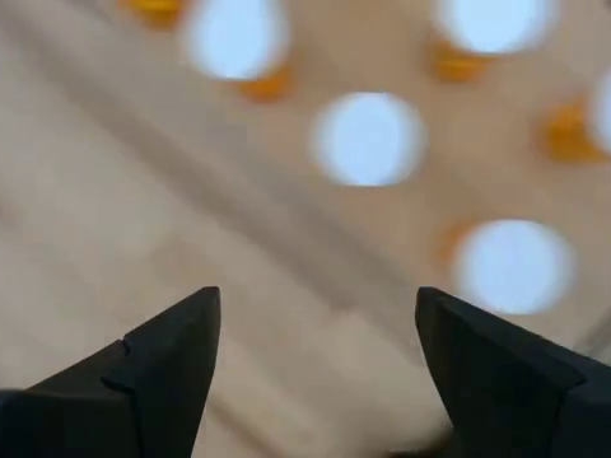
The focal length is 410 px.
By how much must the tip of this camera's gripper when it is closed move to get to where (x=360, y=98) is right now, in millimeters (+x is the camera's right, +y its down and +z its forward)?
(21, -82, 88)

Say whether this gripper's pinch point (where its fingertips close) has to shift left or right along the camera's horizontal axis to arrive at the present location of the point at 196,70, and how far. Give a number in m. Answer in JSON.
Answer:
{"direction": "left", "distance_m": 0.079}

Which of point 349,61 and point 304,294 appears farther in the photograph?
point 304,294

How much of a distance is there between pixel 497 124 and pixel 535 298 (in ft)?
0.367

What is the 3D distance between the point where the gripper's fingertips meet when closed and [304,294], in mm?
214

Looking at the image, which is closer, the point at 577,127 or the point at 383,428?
the point at 577,127

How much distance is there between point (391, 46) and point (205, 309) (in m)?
0.227

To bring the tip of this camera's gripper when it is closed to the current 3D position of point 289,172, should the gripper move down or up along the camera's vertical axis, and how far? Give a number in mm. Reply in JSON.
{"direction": "up", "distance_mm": 57}

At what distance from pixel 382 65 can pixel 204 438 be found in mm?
317

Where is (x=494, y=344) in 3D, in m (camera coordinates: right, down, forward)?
(0.033, 0.021, 0.074)

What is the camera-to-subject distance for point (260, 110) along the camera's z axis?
271 mm

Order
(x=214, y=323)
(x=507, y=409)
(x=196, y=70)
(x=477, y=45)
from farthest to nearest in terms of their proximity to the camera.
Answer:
(x=196, y=70)
(x=477, y=45)
(x=214, y=323)
(x=507, y=409)

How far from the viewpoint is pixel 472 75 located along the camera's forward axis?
25.3cm

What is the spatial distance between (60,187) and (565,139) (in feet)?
1.201

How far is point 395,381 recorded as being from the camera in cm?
31.7

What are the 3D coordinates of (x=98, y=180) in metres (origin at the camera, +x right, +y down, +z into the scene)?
(-0.173, -0.041, 0.334)

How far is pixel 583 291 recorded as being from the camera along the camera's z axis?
0.254 m

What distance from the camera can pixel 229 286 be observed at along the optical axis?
1.072ft

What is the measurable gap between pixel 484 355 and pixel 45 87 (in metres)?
0.387

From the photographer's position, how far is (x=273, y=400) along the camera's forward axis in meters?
0.329

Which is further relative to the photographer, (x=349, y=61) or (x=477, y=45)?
(x=349, y=61)

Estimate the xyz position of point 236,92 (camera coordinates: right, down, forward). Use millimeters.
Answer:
(-47, -91, 272)

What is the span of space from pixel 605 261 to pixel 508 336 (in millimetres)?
226

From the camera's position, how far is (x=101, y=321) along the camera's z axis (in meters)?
0.341

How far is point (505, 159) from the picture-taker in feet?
0.837

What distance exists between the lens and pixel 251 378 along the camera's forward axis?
0.330 meters

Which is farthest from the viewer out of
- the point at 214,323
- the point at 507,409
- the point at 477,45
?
the point at 477,45
